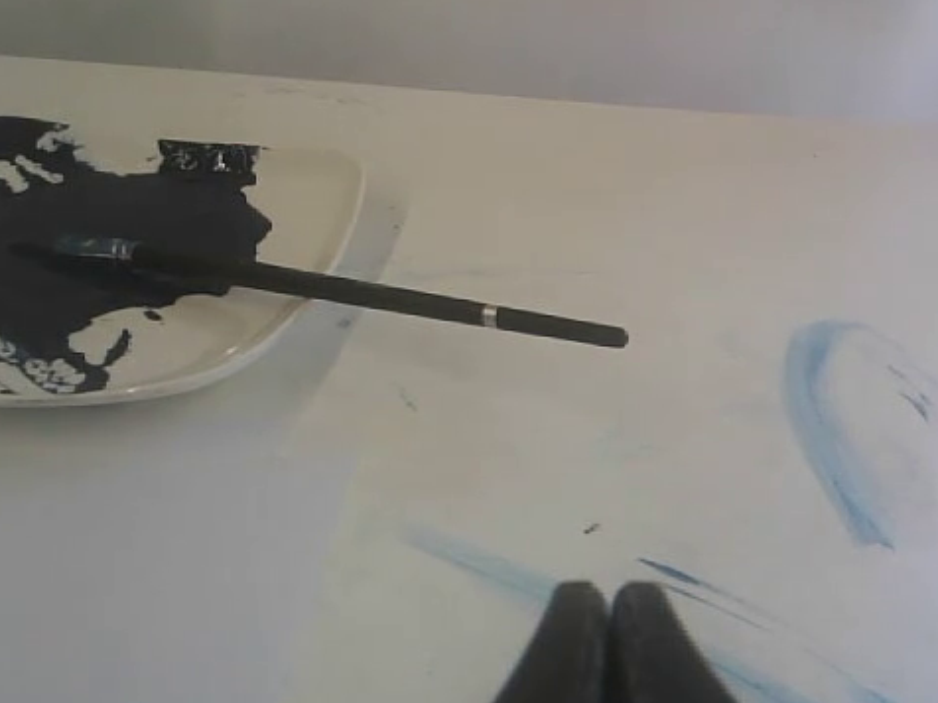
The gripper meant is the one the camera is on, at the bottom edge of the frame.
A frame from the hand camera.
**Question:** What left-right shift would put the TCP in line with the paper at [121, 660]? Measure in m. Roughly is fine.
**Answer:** Left 0.14 m.

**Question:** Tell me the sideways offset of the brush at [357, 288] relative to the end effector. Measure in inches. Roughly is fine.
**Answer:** Left 4 in.

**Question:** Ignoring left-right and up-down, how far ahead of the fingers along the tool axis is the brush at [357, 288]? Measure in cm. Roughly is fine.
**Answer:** Roughly 30 cm.

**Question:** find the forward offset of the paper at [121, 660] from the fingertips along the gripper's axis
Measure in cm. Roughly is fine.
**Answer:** Roughly 15 cm.

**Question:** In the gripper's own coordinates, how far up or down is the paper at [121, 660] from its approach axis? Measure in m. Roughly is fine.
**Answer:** Down 0.10 m.

